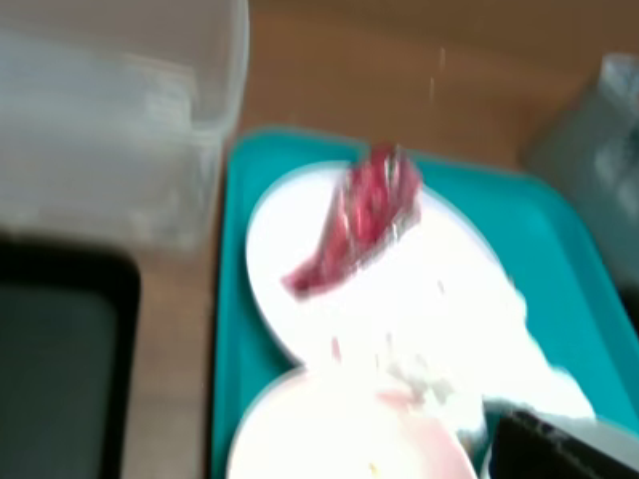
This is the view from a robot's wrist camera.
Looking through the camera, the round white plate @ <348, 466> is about 26.5 centimetres away.
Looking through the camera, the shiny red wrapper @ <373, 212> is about 35.7 centimetres away.
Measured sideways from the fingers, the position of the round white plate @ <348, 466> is 5.3 centimetres to the right.
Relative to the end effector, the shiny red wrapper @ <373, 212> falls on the right.
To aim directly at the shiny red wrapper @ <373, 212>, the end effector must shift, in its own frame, down.
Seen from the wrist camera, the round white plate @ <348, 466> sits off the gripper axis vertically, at 14.6 centimetres down.
